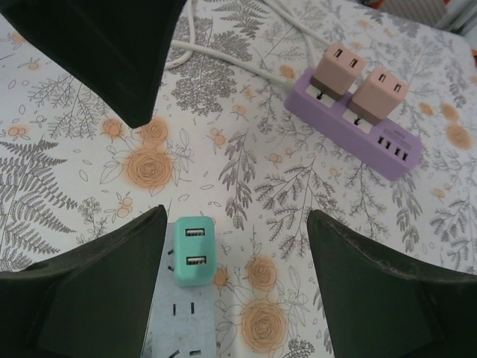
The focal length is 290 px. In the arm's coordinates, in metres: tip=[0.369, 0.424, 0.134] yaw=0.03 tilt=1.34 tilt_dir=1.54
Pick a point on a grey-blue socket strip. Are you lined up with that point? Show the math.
Grey-blue socket strip: pixel (182, 327)
Going straight down, the gripper lands at: (219, 239)
Error right in the image ≈ -0.017 m
Error up in the image ≈ -0.053 m
Image right, in the arm's axes = (cos(yaw), sin(yaw)) = (cos(0.03), sin(0.03)) = (1.000, 0.030)
Image up, in the arm's axes = (-sin(yaw), cos(yaw)) = (-0.030, 1.000)
Move = error right · image right + error up · image up = -0.017 · (1.000, 0.030) + (-0.053) · (-0.030, 1.000) = (-0.015, -0.054) m
Goal = tip + move = (0.369, 0.424) + (-0.015, -0.054) = (0.354, 0.370) m
Distance to move = √((-0.015)² + (-0.054)²) = 0.056 m
Lined up (within 0.02 m)? 0.056 ≥ 0.02, so no
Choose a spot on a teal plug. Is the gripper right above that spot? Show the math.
Teal plug: pixel (191, 253)
Going straight down, the gripper lands at: (219, 239)
Error right in the image ≈ -0.017 m
Error up in the image ≈ -0.009 m
Image right, in the arm's axes = (cos(yaw), sin(yaw)) = (cos(0.03), sin(0.03)) = (1.000, 0.030)
Image up, in the arm's axes = (-sin(yaw), cos(yaw)) = (-0.030, 1.000)
Move = error right · image right + error up · image up = -0.017 · (1.000, 0.030) + (-0.009) · (-0.030, 1.000) = (-0.017, -0.010) m
Goal = tip + move = (0.369, 0.424) + (-0.017, -0.010) = (0.352, 0.414) m
Distance to move = √((-0.017)² + (-0.010)²) = 0.01972 m
Lined up (within 0.02 m)? 0.01972 < 0.02, so yes
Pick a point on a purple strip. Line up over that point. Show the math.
Purple strip: pixel (387, 142)
Going straight down, the gripper lands at: (219, 239)
Error right in the image ≈ 0.190 m
Error up in the image ≈ 0.131 m
Image right, in the arm's axes = (cos(yaw), sin(yaw)) = (cos(0.03), sin(0.03)) = (1.000, 0.030)
Image up, in the arm's axes = (-sin(yaw), cos(yaw)) = (-0.030, 1.000)
Move = error right · image right + error up · image up = 0.190 · (1.000, 0.030) + 0.131 · (-0.030, 1.000) = (0.186, 0.137) m
Goal = tip + move = (0.369, 0.424) + (0.186, 0.137) = (0.555, 0.561) m
Distance to move = √(0.186² + 0.137²) = 0.231 m
Lined up before moving (within 0.02 m)? 0.231 ≥ 0.02, so no
